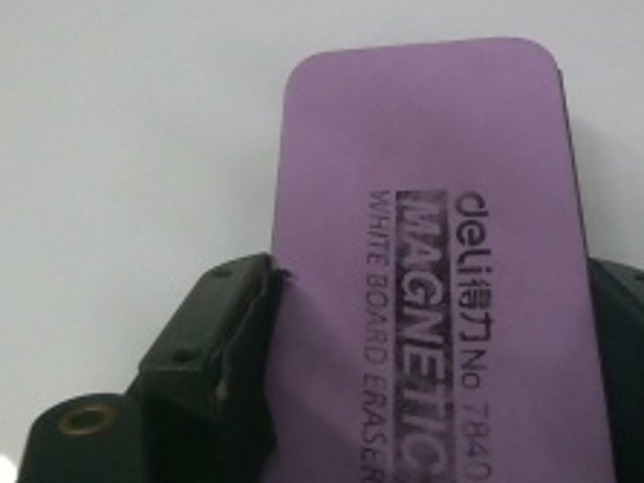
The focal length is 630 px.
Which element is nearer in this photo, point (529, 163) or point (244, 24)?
point (529, 163)

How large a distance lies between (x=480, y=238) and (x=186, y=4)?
0.126m

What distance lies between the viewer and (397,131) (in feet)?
0.314

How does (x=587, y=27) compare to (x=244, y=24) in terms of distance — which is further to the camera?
(x=244, y=24)

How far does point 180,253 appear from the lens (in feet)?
0.463

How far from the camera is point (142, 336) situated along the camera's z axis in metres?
0.134

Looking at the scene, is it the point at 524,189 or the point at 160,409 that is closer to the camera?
the point at 160,409

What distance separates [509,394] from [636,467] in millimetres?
17

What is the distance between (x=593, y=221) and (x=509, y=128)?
4.6 centimetres

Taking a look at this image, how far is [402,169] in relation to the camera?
0.092m

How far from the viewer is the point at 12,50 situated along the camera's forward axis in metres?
0.181

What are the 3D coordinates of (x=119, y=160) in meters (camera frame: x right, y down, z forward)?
(-0.048, -0.019, 0.156)

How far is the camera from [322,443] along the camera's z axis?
78mm

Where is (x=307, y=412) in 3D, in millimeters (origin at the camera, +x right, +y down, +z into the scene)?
(-2, 22, 79)

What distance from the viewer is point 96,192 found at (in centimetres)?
15.3

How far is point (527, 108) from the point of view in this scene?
3.69 inches

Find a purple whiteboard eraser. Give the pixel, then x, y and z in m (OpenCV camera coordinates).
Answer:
[431, 331], at (0.014, 0.012, 0.081)

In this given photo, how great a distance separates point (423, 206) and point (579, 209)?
2.2cm
